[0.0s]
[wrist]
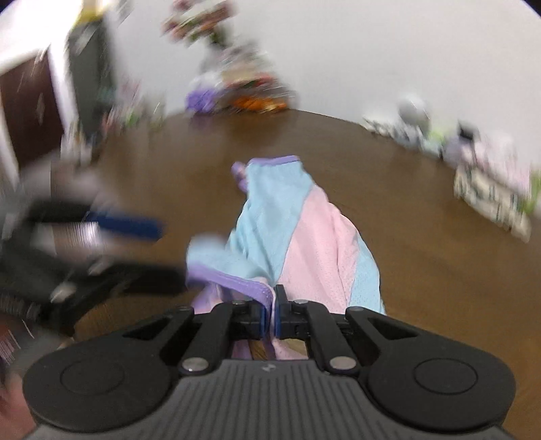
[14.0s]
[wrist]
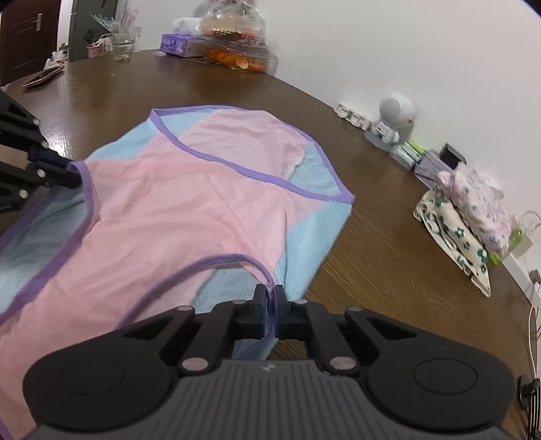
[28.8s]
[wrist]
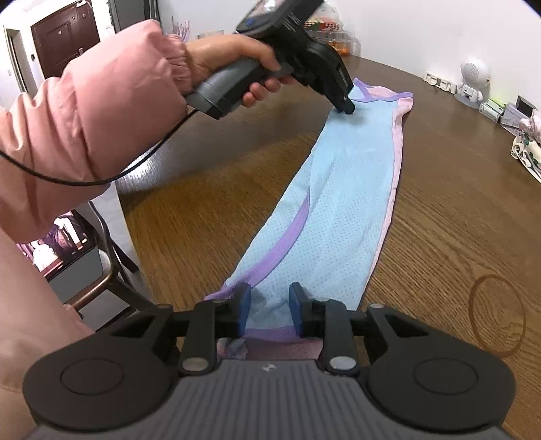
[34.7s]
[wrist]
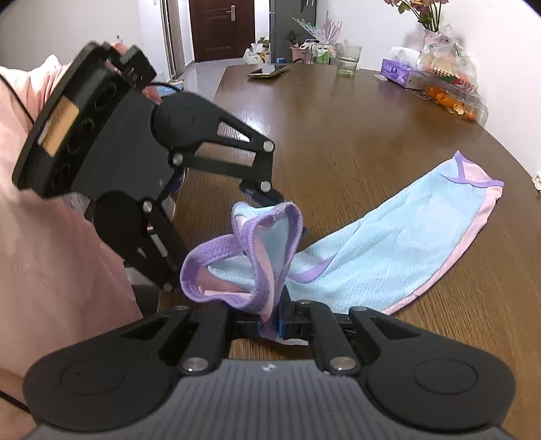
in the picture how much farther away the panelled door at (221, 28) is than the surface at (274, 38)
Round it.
It's 83 cm farther away.

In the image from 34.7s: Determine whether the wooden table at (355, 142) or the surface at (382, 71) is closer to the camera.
The wooden table at (355, 142), by the look of it.

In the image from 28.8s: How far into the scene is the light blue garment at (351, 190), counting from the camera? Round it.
It's roughly 23 cm from the lens.

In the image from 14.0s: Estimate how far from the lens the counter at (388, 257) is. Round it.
It's roughly 25 cm from the lens.

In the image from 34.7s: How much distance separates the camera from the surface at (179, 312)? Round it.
Its depth is about 8 cm.

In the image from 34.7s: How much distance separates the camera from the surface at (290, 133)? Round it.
I'd say 42 cm.

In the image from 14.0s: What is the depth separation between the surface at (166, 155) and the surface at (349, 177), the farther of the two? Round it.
That's about 9 cm.

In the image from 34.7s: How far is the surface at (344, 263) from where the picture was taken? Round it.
The surface at (344, 263) sits about 23 cm away.

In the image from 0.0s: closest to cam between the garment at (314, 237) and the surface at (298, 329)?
The surface at (298, 329) is closer to the camera.

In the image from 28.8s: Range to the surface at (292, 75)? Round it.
It's 26 cm away.

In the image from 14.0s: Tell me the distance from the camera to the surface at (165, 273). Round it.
Estimated at 17 cm.

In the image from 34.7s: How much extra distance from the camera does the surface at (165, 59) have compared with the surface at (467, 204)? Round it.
235 cm behind.

